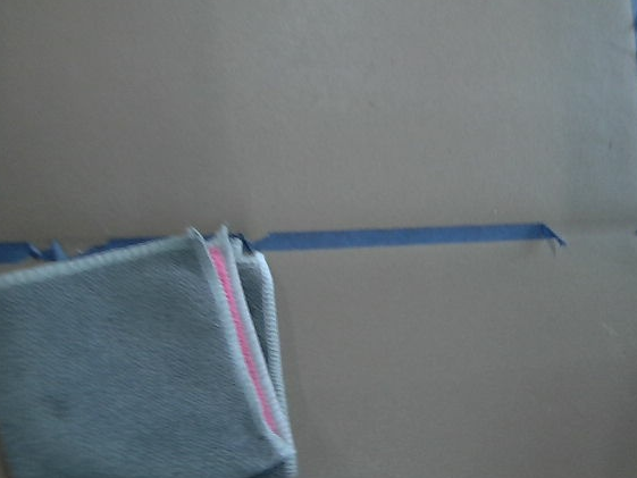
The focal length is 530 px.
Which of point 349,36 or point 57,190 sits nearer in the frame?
point 57,190

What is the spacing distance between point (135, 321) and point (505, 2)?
0.953 feet

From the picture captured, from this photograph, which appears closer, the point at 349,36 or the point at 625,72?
the point at 349,36

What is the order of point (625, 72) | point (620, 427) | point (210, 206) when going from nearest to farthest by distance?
point (210, 206)
point (620, 427)
point (625, 72)

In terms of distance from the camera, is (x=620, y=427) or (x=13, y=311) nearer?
(x=13, y=311)

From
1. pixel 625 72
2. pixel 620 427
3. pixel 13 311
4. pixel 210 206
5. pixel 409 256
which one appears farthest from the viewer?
pixel 625 72

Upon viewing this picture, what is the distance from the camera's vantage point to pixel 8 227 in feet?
0.827

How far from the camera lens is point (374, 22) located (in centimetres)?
31.0

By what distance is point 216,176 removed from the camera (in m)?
0.280

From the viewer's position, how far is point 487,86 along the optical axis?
0.325m

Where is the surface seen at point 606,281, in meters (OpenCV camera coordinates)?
(0.183, 0.027, 0.335)

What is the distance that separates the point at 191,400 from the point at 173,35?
188mm

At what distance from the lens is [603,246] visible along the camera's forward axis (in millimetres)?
336

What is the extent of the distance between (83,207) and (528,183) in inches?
10.05

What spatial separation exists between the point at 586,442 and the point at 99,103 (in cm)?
34.0

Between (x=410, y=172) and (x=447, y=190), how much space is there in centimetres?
2.6

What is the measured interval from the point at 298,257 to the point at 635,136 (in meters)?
0.242

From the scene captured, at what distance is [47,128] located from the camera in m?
0.260

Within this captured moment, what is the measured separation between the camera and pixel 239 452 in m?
0.256

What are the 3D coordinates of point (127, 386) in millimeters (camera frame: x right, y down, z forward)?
(-91, 70, 250)

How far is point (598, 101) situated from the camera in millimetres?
345

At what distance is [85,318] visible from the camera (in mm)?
248

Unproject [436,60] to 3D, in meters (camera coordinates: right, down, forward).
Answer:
(0.071, -0.107, 0.318)
